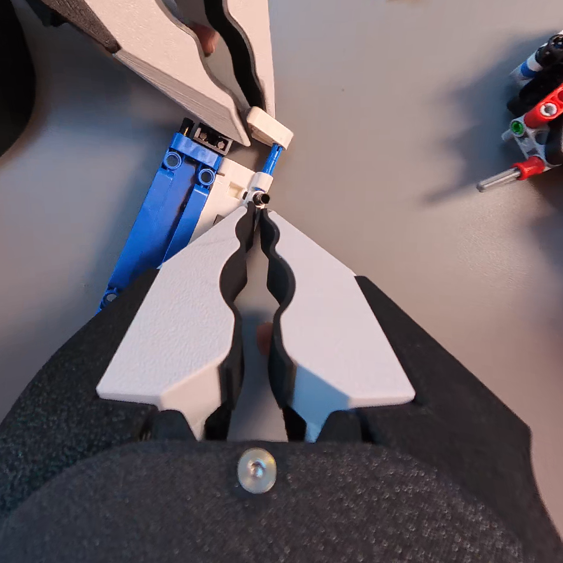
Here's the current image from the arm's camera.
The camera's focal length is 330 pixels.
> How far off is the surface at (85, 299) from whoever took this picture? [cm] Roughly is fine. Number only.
16
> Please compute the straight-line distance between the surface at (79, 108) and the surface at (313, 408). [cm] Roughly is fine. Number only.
18
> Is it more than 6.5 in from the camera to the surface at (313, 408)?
Nope
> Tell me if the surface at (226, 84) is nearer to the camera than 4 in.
Nope
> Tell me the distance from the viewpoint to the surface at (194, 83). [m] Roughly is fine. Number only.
0.11
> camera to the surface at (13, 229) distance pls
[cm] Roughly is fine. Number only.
16
